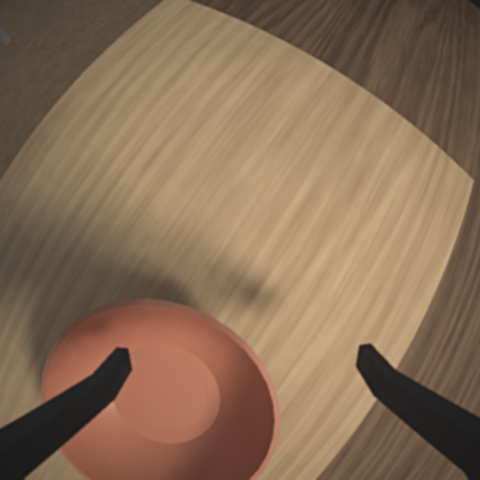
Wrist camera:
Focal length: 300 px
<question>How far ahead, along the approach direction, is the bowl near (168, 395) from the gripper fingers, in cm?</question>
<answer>Roughly 3.4 centimeters.</answer>
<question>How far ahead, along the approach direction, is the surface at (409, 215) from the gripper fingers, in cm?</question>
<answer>Roughly 8.4 centimeters.</answer>
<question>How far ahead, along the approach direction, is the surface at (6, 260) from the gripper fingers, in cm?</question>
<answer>Roughly 5.4 centimeters.</answer>
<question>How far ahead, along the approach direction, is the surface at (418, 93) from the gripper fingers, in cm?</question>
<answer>Roughly 12.1 centimeters.</answer>
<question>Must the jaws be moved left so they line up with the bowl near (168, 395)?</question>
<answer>yes</answer>
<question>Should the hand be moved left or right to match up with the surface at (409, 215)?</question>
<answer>right</answer>
